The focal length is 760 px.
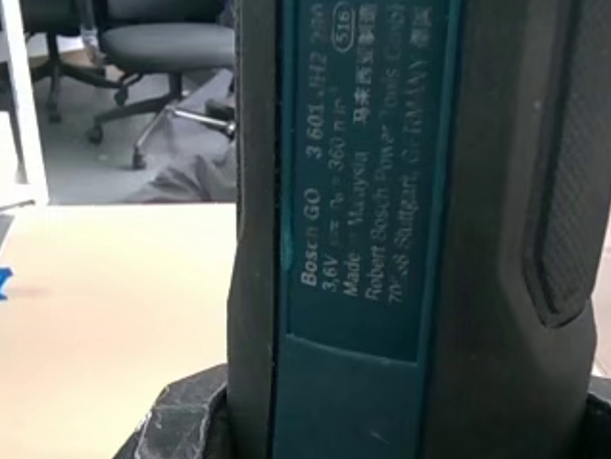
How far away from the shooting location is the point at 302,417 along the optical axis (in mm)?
67

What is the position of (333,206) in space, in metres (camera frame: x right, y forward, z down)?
(0.002, 0.062, -0.002)

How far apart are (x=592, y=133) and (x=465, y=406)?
0.082 feet

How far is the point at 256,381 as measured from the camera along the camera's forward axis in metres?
0.069

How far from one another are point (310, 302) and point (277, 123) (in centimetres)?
1.5

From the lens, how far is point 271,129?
0.208 feet

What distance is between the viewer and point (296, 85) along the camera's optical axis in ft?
0.205

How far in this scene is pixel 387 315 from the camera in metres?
0.062

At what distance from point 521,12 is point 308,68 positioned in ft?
0.055

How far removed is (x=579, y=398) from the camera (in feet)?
0.232

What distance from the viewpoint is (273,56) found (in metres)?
0.063

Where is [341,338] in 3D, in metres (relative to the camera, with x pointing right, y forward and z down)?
(0.003, 0.064, 0.009)

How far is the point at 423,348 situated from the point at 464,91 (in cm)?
2.1

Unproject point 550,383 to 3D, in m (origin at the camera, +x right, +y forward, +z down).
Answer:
(0.022, 0.066, 0.014)

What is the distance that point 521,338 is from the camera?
6.2 centimetres

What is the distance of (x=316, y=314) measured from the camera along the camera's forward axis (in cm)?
6.4

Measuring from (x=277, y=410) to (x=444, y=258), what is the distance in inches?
0.86
